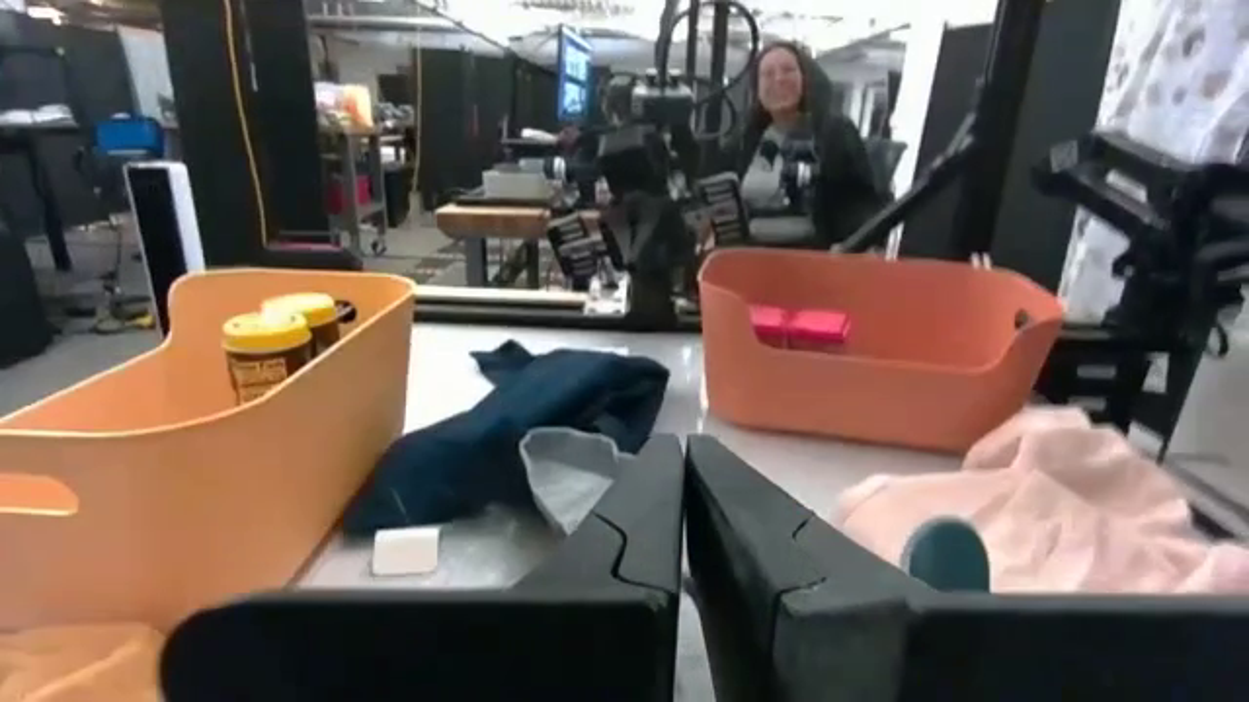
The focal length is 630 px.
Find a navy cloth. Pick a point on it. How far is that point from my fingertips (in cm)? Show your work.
Where the fingertips would meet: at (687, 467), depth ~ 11.0 cm
Navy cloth: at (449, 470), depth ~ 41.8 cm
Forward = object depth - fingertip depth = 41.8 - 11.0 = 30.8 cm
Right of the fingertips ~ -12.8 cm
Down from the fingertips ~ 5.6 cm
Total distance = sqrt(forward**2 + right**2 + down**2) = sqrt(30.8**2 + (-12.8)**2 + 5.6**2) = 33.8 cm
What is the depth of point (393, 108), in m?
4.822
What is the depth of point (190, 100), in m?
3.519
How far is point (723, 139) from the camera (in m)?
0.630
